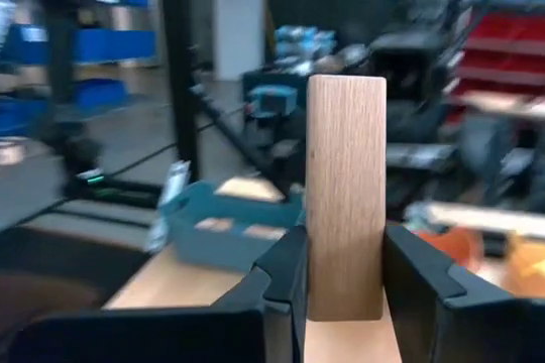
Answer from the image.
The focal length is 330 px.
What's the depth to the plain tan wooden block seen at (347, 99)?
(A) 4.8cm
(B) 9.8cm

B

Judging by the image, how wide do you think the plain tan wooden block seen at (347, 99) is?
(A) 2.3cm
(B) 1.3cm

A

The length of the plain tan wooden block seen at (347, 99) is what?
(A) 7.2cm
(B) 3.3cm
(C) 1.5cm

A

